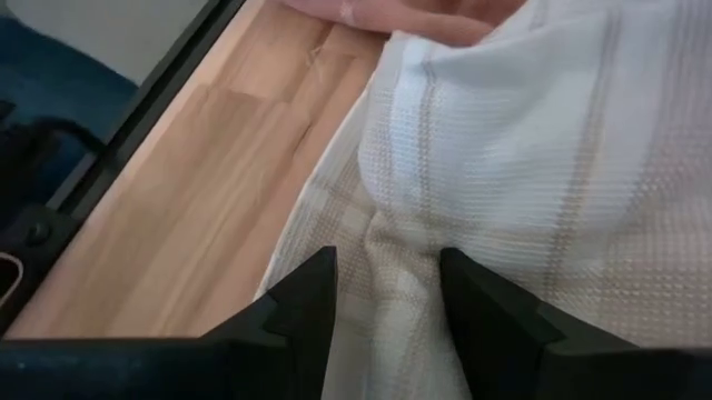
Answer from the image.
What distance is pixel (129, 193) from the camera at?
approx. 11.2 centimeters
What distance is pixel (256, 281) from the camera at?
approx. 10.1 centimeters
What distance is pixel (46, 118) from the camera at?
approx. 12.5 centimeters
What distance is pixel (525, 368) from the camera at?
approx. 6.3 centimeters
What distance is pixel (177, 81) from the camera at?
approx. 12.9 centimeters
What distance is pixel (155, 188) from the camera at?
approx. 11.2 centimeters
